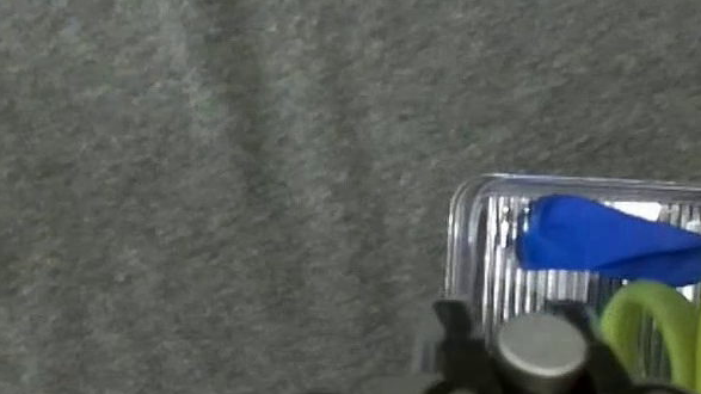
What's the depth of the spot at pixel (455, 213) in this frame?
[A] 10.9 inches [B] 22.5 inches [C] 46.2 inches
[A] 10.9 inches
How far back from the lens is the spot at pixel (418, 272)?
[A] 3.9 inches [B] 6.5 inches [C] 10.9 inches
[C] 10.9 inches
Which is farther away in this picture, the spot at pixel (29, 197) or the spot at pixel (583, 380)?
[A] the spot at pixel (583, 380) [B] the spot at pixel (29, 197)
[B] the spot at pixel (29, 197)
